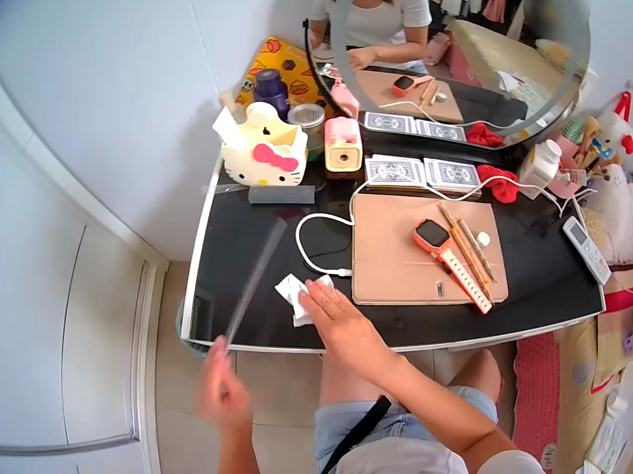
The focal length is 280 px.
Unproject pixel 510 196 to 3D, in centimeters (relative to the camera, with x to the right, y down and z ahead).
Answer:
(35.8, -8.0, 41.5)

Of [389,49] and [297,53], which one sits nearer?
[297,53]

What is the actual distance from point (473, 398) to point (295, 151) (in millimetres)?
608

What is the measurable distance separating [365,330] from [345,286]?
0.257 ft

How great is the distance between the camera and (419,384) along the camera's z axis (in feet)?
0.905

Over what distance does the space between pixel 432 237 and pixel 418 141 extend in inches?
8.27

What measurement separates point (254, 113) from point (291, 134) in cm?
6.7

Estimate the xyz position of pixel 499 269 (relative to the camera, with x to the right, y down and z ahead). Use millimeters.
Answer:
(284, 49, 357)

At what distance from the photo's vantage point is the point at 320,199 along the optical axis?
1.839 feet

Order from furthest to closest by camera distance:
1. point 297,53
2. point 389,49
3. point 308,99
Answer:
point 389,49 → point 308,99 → point 297,53

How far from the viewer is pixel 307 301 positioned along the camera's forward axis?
14.12 inches

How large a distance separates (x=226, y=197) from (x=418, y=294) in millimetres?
352

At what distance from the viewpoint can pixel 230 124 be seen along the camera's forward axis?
1.251 ft

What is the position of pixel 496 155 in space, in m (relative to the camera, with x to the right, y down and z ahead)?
(0.358, -0.168, 0.449)

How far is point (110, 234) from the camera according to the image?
2.956ft

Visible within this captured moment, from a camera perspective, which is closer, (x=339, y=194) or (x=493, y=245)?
(x=493, y=245)

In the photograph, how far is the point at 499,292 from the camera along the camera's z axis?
339 millimetres

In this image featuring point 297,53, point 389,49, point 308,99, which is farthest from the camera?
point 389,49

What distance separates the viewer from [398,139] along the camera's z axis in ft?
1.529

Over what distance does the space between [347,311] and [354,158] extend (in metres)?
0.219

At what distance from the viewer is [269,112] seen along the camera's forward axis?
362mm

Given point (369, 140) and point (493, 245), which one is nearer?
point (493, 245)

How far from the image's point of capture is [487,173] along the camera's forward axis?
0.429 metres
